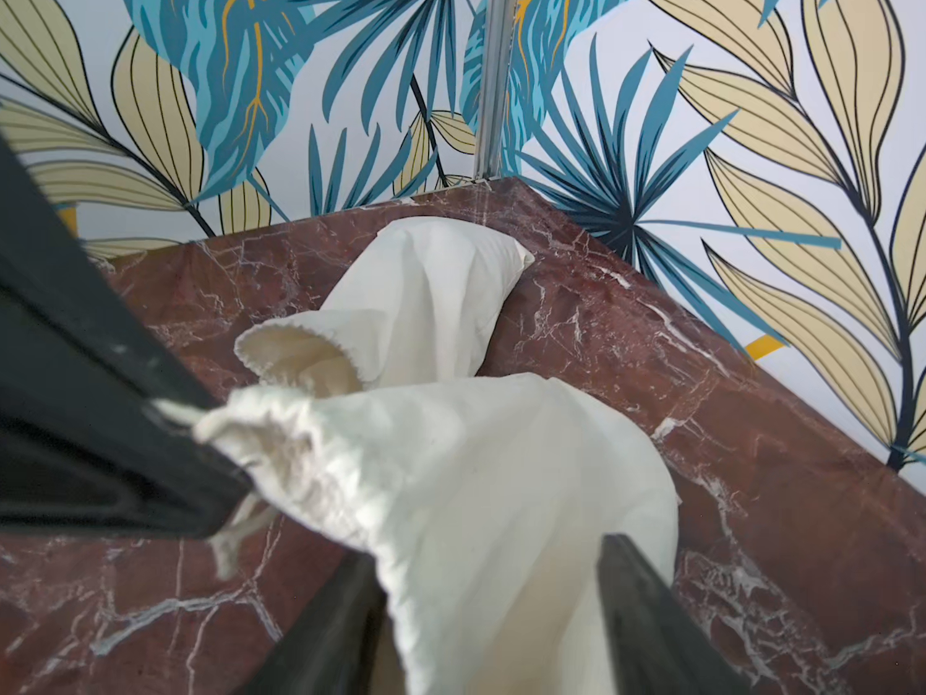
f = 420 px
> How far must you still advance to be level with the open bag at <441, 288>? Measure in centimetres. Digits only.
27.1
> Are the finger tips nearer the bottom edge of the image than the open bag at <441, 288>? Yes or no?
Yes.
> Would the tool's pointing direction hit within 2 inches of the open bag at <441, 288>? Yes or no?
No.
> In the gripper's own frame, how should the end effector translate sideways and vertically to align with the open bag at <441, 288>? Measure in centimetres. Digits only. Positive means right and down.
(-4.7, 5.2)
